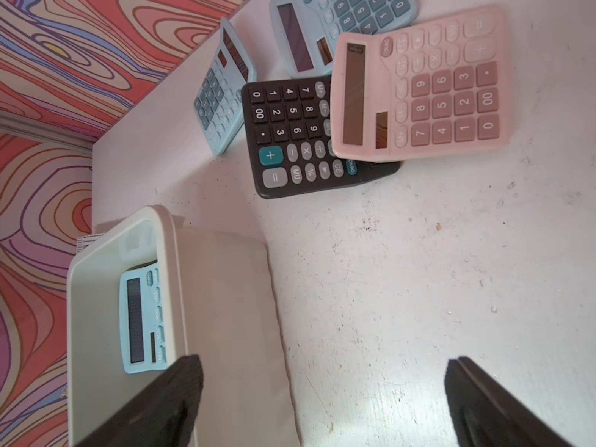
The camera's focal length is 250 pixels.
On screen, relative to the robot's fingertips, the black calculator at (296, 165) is higher.
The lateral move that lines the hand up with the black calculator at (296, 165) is 3 centimeters left.
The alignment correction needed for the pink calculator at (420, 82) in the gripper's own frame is 8 centimeters right and 9 centimeters up.
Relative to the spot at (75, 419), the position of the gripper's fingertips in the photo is higher.
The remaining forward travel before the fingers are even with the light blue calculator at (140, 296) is 19 centimeters.
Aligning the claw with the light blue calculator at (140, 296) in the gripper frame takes 24 centimeters left and 13 centimeters down.
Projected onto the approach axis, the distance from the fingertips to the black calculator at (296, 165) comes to 19 centimeters.
